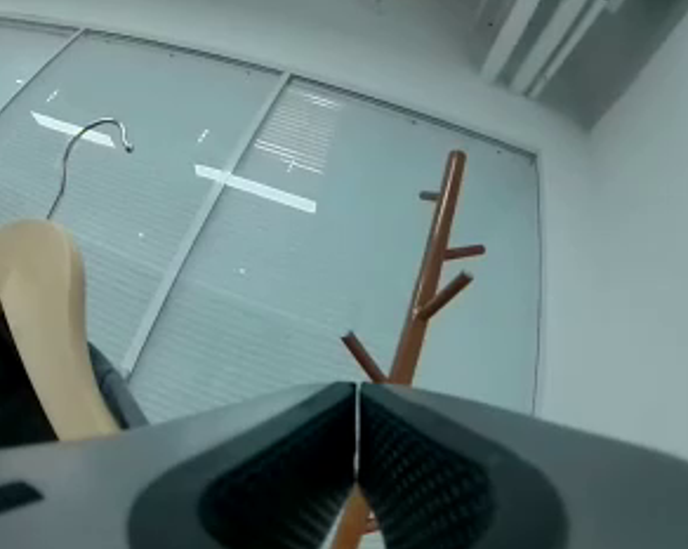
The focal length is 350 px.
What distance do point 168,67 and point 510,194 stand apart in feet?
4.185

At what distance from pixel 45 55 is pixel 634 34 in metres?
2.344

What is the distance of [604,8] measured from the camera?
827 mm

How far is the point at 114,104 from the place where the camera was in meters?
0.966

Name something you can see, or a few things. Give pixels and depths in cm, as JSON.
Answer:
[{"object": "coat rack", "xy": [422, 302], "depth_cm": 38.5}]

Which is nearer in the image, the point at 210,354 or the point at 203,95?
the point at 210,354

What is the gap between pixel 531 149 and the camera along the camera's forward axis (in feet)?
3.835

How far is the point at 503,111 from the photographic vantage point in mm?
1206

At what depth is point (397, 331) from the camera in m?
0.910

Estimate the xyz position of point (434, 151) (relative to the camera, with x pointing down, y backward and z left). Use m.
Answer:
(-0.399, -1.099, -0.301)

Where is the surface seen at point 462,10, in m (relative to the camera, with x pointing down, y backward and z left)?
(-1.282, -1.393, -0.589)

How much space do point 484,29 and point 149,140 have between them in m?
1.538

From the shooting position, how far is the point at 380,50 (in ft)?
3.979

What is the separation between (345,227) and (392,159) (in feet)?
0.954

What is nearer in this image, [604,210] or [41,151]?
[41,151]

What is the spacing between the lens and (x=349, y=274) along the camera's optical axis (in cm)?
92.3

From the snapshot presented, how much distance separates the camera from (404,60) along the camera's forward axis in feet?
3.980

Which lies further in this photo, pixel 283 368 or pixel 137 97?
pixel 137 97
